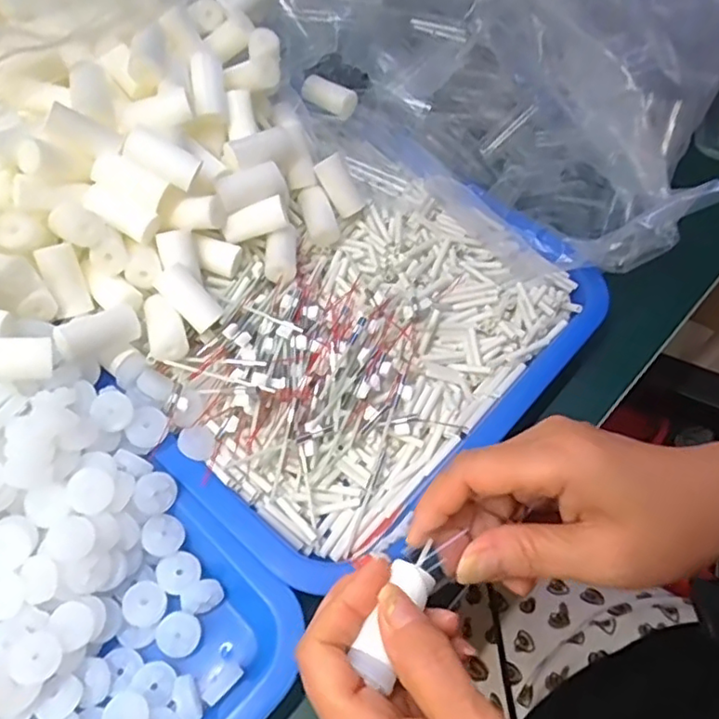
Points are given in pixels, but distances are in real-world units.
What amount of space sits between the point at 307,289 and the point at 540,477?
207mm

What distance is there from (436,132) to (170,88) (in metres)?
0.192

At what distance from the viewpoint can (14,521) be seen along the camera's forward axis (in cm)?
29.0

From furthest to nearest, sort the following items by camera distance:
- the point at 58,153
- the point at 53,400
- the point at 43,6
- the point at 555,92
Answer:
1. the point at 555,92
2. the point at 43,6
3. the point at 58,153
4. the point at 53,400

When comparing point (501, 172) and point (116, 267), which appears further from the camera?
point (501, 172)

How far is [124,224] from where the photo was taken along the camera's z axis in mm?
358

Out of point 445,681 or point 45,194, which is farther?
point 45,194

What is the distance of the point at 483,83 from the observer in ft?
1.557

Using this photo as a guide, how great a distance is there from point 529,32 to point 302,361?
0.299m

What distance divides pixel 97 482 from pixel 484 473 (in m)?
0.184

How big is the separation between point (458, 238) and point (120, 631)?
1.047 ft

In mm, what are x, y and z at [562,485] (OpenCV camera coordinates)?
(81, 50, 245)

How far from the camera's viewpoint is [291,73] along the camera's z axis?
456 mm

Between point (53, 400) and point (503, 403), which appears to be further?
point (503, 403)

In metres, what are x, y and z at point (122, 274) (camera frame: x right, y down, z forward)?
(-0.136, -0.049, 0.355)

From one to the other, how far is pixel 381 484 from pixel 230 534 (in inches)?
3.63

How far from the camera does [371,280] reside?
1.352 ft

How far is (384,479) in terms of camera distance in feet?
1.183

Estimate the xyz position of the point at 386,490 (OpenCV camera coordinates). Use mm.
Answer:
(16, 76, 357)

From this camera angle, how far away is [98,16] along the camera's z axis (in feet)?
1.302

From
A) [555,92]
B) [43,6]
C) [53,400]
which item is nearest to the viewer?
[53,400]

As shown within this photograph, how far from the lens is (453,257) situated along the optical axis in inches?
16.85

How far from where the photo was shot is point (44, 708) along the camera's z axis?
0.274 m
